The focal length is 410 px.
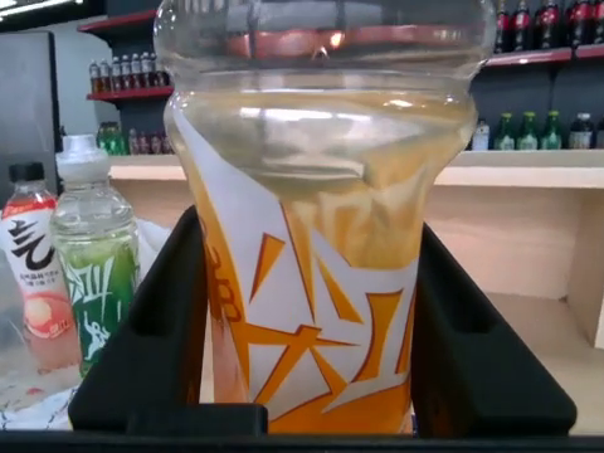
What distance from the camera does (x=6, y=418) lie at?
309mm

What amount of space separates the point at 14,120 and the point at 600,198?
0.759 meters

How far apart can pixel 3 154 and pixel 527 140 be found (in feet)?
5.398

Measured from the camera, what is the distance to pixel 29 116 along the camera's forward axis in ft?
1.940

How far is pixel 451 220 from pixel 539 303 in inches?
5.42

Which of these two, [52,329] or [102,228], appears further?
[52,329]

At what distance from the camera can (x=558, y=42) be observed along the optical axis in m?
1.531

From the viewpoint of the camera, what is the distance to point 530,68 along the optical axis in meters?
1.650

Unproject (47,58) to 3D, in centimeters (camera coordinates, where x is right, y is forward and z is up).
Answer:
(-38.0, 58.4, 25.1)

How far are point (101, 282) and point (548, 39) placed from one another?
5.580ft

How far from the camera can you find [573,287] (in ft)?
1.609

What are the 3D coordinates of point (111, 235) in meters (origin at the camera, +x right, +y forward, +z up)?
(-0.153, 0.319, -0.008)

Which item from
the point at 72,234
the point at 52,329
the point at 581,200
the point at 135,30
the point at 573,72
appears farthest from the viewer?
the point at 135,30

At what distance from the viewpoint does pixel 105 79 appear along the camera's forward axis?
2004 millimetres

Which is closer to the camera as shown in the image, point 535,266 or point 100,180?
point 100,180

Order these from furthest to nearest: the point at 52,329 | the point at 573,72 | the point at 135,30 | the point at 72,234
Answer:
the point at 135,30 → the point at 573,72 → the point at 52,329 → the point at 72,234

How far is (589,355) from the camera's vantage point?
1.375 feet

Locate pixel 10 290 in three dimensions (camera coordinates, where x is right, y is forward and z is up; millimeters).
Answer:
(-335, 447, -73)

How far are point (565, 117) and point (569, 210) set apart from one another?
56.90 inches

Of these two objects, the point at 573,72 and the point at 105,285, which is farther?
the point at 573,72

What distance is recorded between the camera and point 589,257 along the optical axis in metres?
0.449

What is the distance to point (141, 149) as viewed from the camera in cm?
208.7

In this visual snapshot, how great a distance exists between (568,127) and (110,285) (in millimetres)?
1815
